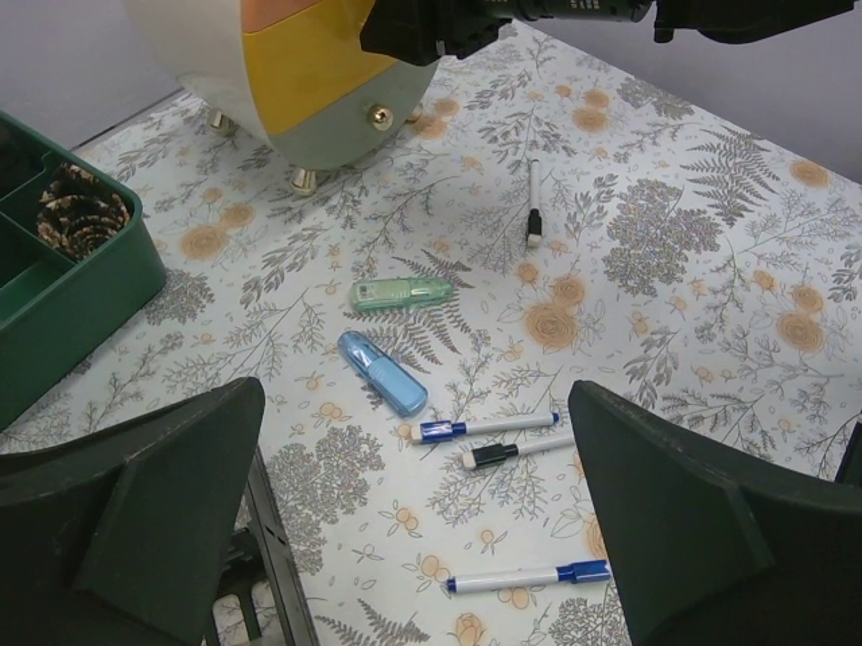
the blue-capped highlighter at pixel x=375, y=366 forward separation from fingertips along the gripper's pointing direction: 0.152 meters.
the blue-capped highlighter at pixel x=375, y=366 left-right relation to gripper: Left.
